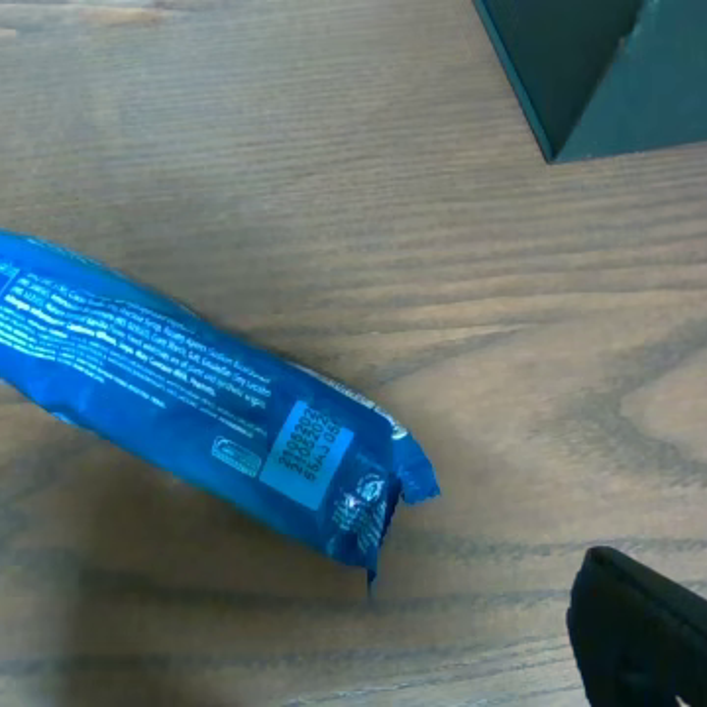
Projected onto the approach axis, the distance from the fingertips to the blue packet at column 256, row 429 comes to 0.070 meters.
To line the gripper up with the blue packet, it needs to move 0.003 meters to the left.
